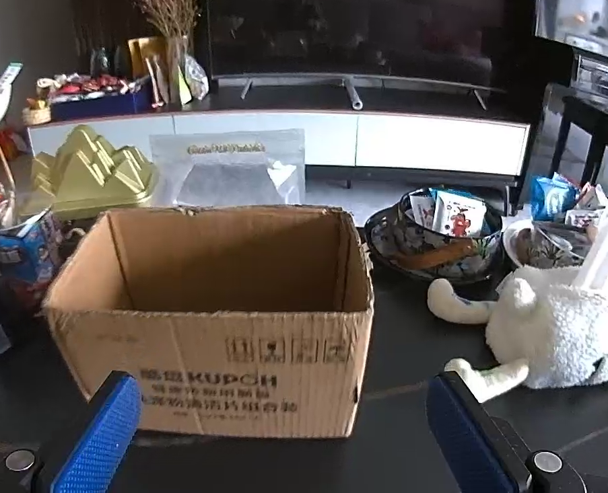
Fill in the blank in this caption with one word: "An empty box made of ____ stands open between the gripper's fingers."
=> Cardboard
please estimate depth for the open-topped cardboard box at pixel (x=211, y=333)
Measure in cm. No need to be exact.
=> About 26 cm.
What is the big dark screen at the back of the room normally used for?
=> Watching shows and films
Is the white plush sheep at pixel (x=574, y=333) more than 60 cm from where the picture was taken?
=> no
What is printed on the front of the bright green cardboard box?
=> The cardboard box is brown, not bright green, and its front has dark lettering that includes "KUPOH".
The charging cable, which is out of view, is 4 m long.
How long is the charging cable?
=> 4 m
